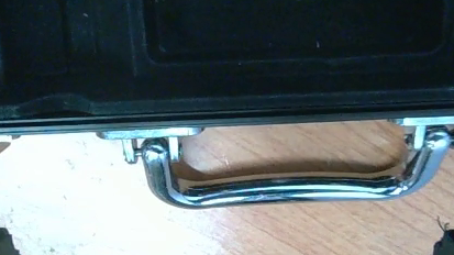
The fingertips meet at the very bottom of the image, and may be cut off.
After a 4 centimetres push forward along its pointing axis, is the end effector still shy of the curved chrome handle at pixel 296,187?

Yes.

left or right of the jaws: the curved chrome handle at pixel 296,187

Right.

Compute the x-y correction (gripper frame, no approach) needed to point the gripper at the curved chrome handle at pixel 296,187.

Right 2.7 centimetres and down 2.9 centimetres.

